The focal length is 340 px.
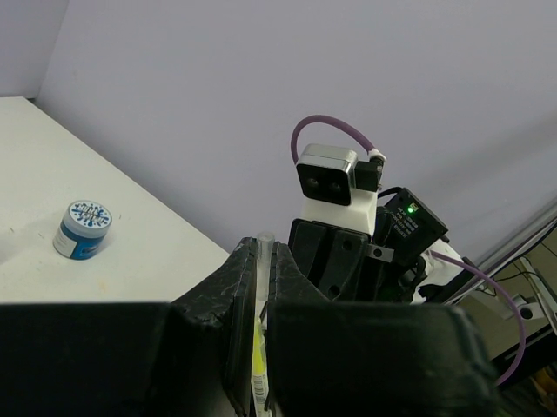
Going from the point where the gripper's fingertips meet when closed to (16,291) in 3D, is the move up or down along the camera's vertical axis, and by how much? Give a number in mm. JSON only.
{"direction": "down", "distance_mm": 86}

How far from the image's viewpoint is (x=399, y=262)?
0.316 m

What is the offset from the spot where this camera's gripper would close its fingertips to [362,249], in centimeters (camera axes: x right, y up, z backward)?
(6.6, -1.0, -9.3)

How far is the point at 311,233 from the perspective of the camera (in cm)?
25.7

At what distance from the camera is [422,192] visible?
67.7cm

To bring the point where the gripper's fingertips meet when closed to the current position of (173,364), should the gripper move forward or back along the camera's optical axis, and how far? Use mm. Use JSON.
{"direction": "back", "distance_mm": 109}

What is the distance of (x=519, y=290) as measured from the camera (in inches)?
32.38

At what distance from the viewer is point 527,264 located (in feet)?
2.675

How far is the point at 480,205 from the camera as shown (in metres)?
0.666

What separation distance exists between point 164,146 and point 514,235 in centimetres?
75.3

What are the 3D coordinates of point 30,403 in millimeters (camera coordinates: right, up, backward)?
(-21, -16, -29)

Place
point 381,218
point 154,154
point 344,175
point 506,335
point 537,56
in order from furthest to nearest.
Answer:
point 506,335
point 154,154
point 537,56
point 381,218
point 344,175

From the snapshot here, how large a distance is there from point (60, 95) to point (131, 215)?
354mm

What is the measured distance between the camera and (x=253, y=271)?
4.44 inches

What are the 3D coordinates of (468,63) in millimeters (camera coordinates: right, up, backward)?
(327, 255, -582)

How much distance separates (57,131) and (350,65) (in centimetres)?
62.3

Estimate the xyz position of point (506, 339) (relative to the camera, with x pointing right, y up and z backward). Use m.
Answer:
(1.971, -1.107, -2.925)

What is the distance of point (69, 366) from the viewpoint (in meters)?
0.031

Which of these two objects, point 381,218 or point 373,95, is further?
point 373,95

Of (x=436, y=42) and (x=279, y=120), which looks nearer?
(x=436, y=42)

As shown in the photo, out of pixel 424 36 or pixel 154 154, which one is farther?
pixel 154 154

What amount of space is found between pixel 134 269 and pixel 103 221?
0.342ft

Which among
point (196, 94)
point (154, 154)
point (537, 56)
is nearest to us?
point (537, 56)

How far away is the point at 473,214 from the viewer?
675 millimetres

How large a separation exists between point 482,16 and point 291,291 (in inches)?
26.23

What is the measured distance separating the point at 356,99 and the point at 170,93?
0.386 m

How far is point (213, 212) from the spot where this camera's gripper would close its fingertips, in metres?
0.663
